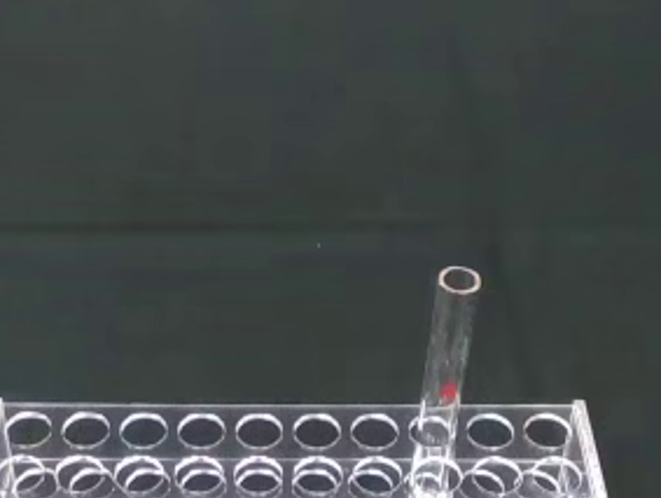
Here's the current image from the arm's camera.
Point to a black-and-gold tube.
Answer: I don't see any black-and-gold tube in this image.
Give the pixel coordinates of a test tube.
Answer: (447, 405)
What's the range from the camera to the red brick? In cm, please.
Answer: I don't see the red brick anywhere in the frame.
